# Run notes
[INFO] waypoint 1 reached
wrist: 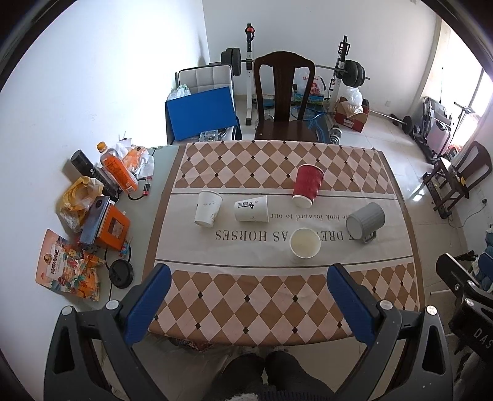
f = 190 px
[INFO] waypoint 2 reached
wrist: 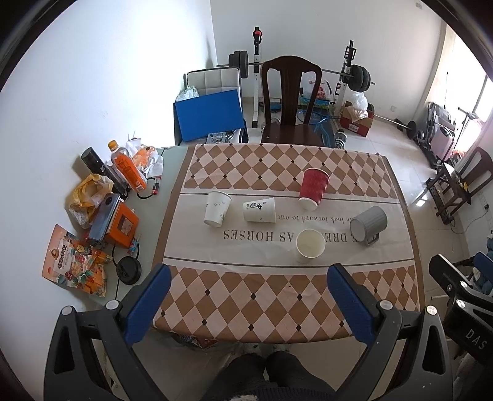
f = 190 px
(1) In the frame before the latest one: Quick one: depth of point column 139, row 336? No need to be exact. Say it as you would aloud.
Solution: Six centimetres
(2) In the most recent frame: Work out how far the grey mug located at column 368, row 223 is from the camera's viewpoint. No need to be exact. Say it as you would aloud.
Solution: Forty-six centimetres
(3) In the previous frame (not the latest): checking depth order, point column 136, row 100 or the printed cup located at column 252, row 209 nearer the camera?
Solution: The printed cup located at column 252, row 209
